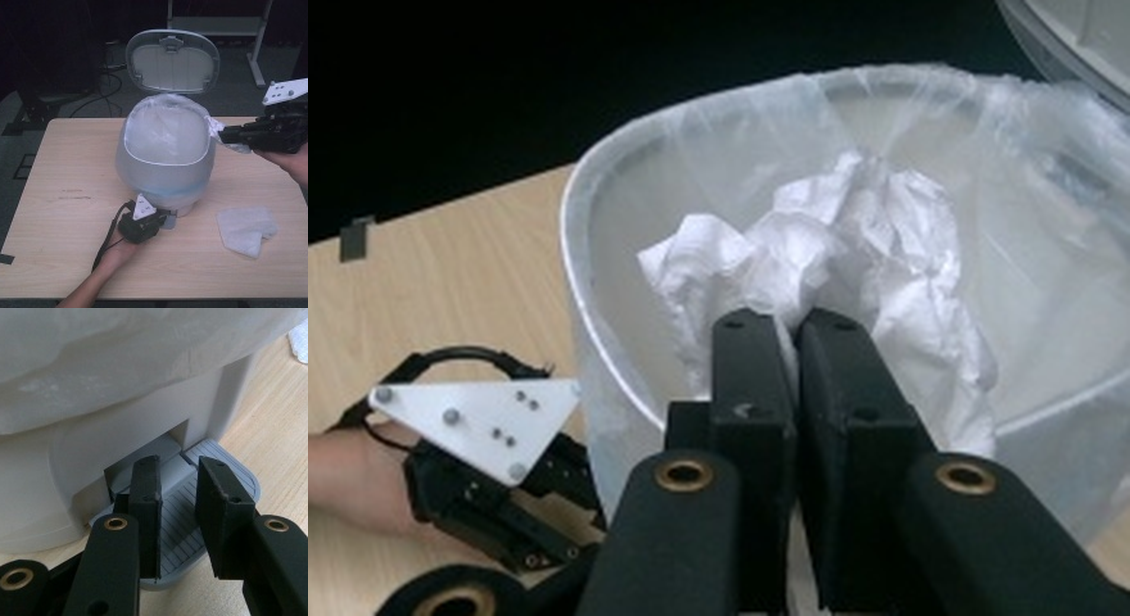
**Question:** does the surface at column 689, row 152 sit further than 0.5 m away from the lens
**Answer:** no

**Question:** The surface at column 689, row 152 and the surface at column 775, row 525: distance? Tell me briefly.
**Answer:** Around 0.230 m, point to point.

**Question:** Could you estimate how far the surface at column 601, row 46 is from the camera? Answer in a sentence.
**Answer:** I'd estimate 1.314 m.

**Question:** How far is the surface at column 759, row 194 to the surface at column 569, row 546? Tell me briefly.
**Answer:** Looks like 0.202 m.

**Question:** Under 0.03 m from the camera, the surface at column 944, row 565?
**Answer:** no

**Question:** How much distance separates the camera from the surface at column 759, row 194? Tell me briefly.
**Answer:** Estimated at 0.307 m.

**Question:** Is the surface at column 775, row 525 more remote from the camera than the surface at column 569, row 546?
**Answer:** no

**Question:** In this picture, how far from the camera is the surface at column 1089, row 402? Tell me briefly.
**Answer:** Estimated at 0.192 m.

